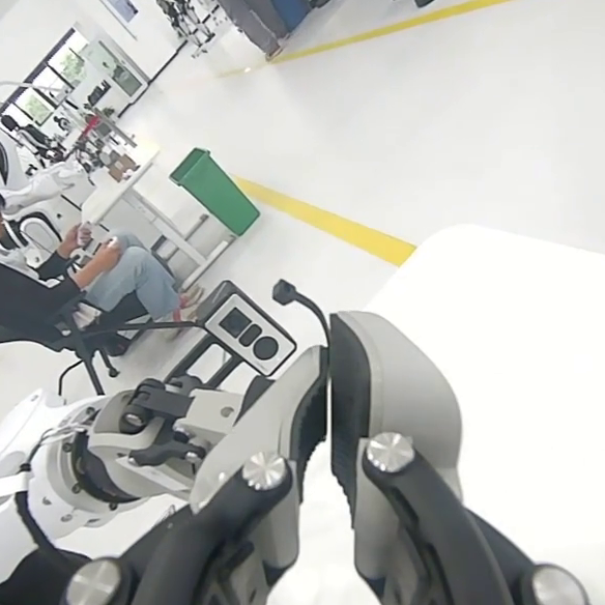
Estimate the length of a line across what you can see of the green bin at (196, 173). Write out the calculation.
True size: about 49.8 cm
Edges: (183, 160), (253, 221)
Size in the image = sqrt((253 - 183)^2 + (221 - 160)^2) = 93 px
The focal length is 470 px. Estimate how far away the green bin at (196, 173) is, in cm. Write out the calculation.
Depth = focal length * true size / size in the image = 470 * 49.8 / 93 = 251.7 cm
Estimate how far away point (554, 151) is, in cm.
151.7
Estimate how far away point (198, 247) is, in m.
2.955
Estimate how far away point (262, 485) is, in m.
0.084
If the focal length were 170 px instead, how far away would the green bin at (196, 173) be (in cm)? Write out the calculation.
Depth = focal length * true size / size in the image = 170 * 49.8 / 93 = 91.0 cm
